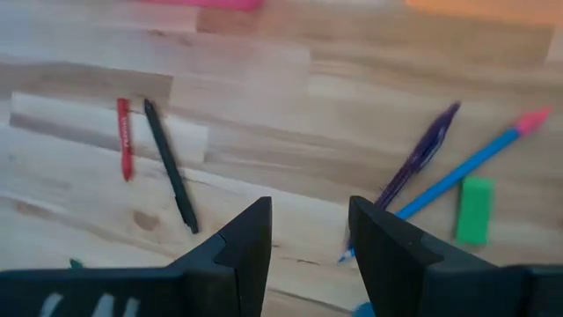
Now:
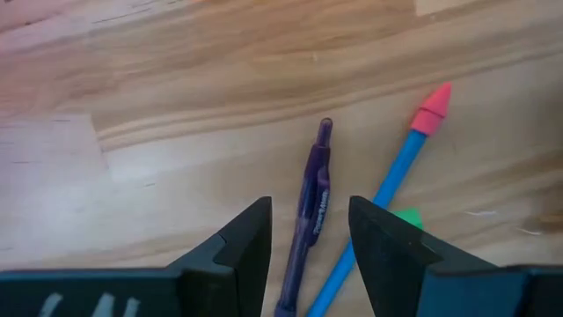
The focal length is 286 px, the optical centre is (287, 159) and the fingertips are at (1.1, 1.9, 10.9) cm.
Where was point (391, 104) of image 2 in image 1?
[505, 108]
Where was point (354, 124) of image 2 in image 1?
[474, 113]
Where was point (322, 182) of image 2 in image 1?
[441, 135]
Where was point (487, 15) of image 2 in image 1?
out of view
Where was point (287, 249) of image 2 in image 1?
[395, 171]
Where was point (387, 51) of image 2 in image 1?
[516, 76]
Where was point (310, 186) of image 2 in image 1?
[429, 137]
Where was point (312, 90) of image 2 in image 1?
[455, 82]
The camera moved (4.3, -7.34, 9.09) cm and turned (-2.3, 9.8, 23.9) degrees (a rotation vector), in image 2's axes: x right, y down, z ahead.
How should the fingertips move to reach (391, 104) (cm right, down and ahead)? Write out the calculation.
Match in image 1: (505, 108)
Lens distortion: small
Corrected for the turn = (505, 108) rotated by (2.3, -9.8, -23.9) degrees = (403, 34)
Shift in y = 34 − 104 = -70 px
Pixels from centre = 34 − 159 = -125 px
Depth = (focal length × move down − pixels from centre × move ahead) / shift = (286 × (-7.34) − (-125) × 9.09) / (-70) = (-2099.24 − (-1136.25)) / (-70) = -962.99 / (-70) = 13.8 cm
Right of the camera = (x − centre x) × depth / focal length = (391 − 287) × 13.8 / 286 = 5.0 cm
Down from the camera = (y − centre y) × depth / focal length = (104 − 159) × 13.8 / 286 = -2.7 cm
Offset = (right, down, depth) − fingertips = (5.0, -2.7, 13.8) − (1.1, 1.9, 10.9) = (3.9, -4.6, 2.9) cm
Between the fingers? no
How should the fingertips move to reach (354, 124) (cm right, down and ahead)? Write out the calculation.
Match in image 1: (474, 113)
Lens distortion: small
Corrected for the turn = (474, 113) rotated by (2.3, -9.8, -23.9) degrees = (380, 48)
Shift in y = 48 − 124 = -76 px
Pixels from centre = 48 − 159 = -111 px
Depth = (focal length × move down − pixels from centre × move ahead) / shift = (286 × (-7.34) − (-111) × 9.09) / (-76) = (-2099.24 − (-1008.99)) / (-76) = -1090.25 / (-76) = 14.3 cm
Right of the camera = (x − centre x) × depth / focal length = (354 − 287) × 14.3 / 286 = 3.4 cm
Down from the camera = (y − centre y) × depth / focal length = (124 − 159) × 14.3 / 286 = -1.8 cm
Offset = (right, down, depth) − fingertips = (3.4, -1.8, 14.3) − (1.1, 1.9, 10.9) = (2.3, -3.7, 3.4) cm
Between the fingers? no
